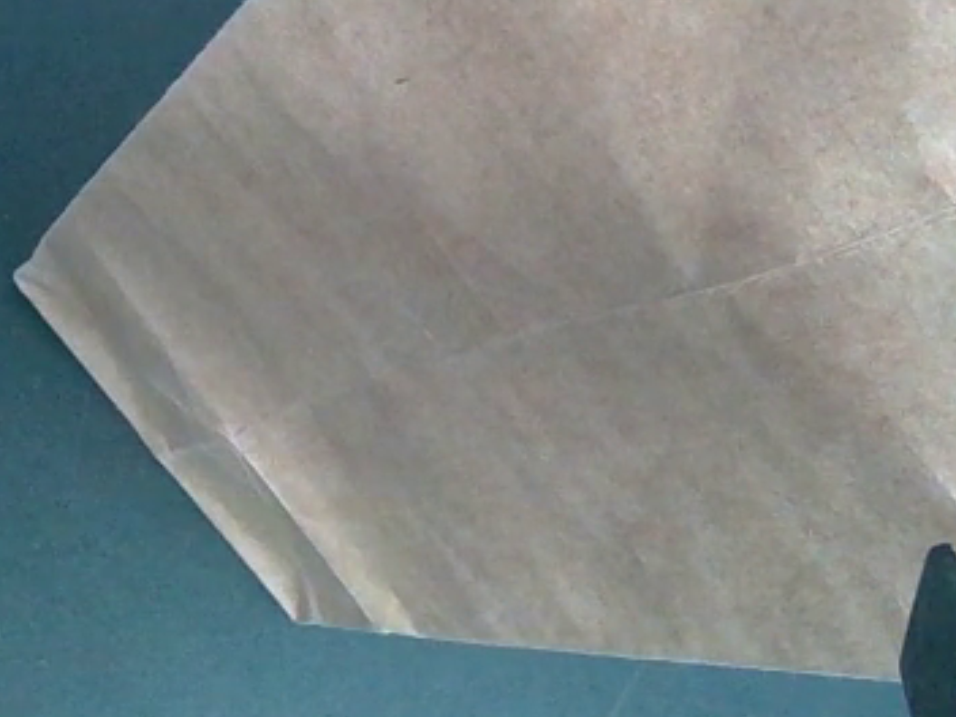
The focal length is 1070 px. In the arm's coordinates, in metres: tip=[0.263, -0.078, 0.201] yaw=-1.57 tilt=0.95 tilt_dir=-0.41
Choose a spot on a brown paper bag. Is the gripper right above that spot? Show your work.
Brown paper bag: at (726, 188)
Where the gripper would land: (35, 655)
Gap right in the picture ≈ 0.025 m
Gap up in the picture ≈ 0.041 m
Picture right, in the arm's axes = (cos(yaw), sin(yaw)) = (cos(-1.57), sin(-1.57)) = (0.001, -1.000)
Picture up, in the arm's axes = (-sin(yaw), cos(yaw)) = (1.000, 0.001)
Move = gap right * picture right + gap up * picture up = 0.025 * (0.001, -1.000) + 0.041 * (1.000, 0.001) = (0.041, -0.025) m
Goal = tip + move = (0.263, -0.078) + (0.041, -0.025) = (0.304, -0.103) m
Distance to move = sqrt(0.041^2 + (-0.025)^2) = 0.048 m
Lined up (within 0.02 m)? 0.048 >= 0.02, so no
